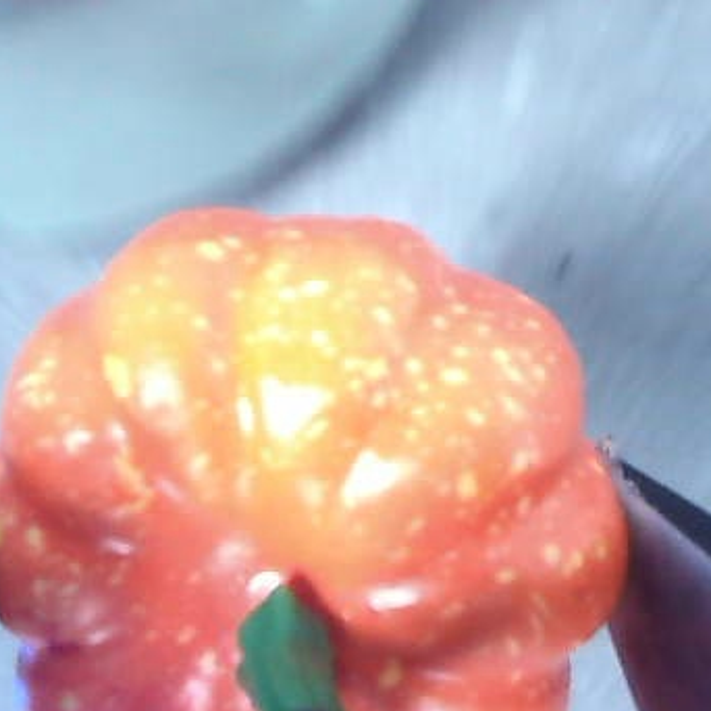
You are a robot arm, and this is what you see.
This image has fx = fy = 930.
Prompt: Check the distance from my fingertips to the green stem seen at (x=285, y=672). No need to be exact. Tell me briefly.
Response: The gap is 5cm.

